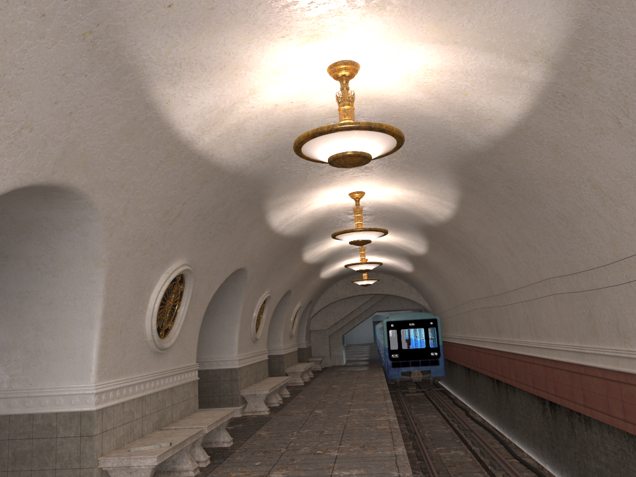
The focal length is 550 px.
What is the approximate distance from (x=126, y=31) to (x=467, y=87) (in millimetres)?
3095

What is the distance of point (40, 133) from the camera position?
12.2 feet

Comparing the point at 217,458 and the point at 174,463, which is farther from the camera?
the point at 217,458

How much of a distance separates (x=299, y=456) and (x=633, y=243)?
476cm

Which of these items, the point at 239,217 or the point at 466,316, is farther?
the point at 466,316

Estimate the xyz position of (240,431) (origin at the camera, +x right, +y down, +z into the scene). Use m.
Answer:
(-1.34, 3.32, 9.49)

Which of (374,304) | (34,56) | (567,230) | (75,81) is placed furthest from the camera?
(374,304)

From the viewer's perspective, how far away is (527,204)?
23.0ft

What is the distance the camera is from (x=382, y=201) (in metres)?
10.5

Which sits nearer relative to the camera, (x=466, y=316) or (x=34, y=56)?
(x=34, y=56)

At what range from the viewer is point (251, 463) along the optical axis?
23.2ft

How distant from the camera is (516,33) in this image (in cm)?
411

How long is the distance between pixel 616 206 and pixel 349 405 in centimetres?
799

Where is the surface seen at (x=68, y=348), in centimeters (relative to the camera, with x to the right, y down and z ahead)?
(-253, 112, 560)

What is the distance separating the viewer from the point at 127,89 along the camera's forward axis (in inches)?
161

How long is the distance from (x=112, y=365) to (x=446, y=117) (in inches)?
177

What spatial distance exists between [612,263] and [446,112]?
2400mm

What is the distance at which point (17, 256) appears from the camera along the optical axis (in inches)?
210

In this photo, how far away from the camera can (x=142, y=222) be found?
571 cm

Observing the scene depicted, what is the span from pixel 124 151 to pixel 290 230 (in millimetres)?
6311

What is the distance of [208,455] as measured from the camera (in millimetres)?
7684

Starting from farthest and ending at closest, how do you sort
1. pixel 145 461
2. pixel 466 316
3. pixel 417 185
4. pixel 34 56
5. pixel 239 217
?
pixel 466 316 → pixel 417 185 → pixel 239 217 → pixel 145 461 → pixel 34 56

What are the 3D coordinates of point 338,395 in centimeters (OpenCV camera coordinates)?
(50, 394, 1378)
